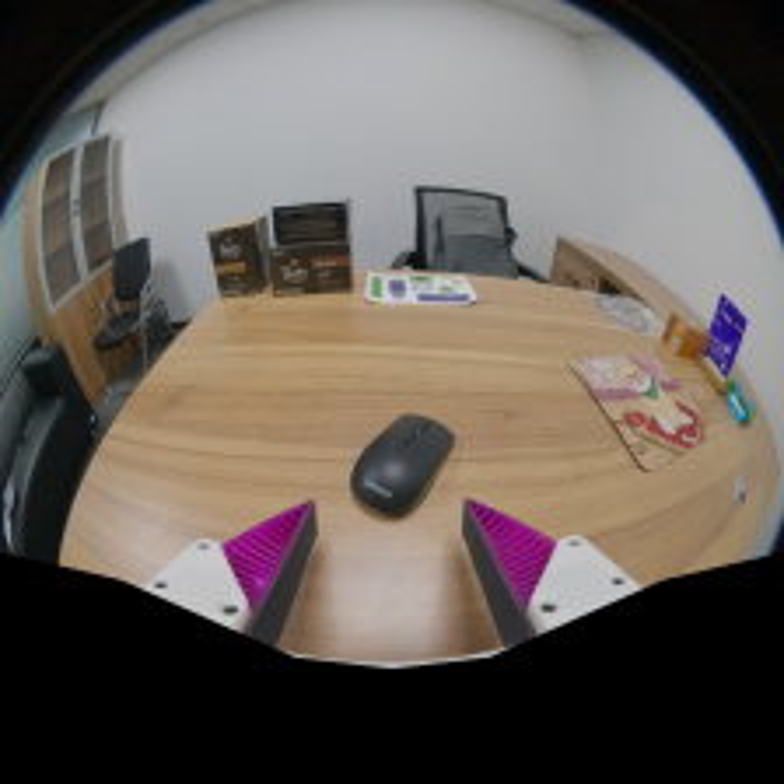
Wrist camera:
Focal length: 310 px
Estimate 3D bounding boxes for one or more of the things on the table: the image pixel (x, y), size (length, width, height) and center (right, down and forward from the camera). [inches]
black computer mouse: [411, 449]; [3.7, 2.1, 1.2]; [0.4, 2.3, 9.8] in

